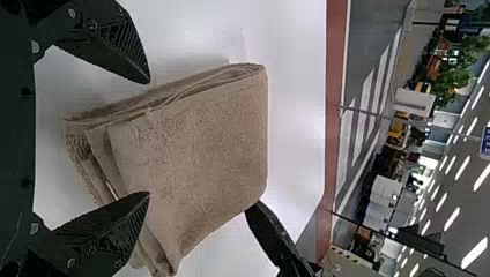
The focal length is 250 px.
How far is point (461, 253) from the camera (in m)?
4.82
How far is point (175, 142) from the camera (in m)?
0.21
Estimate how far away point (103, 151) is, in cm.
17.8
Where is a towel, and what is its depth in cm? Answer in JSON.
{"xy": [206, 137], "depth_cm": 24.4}
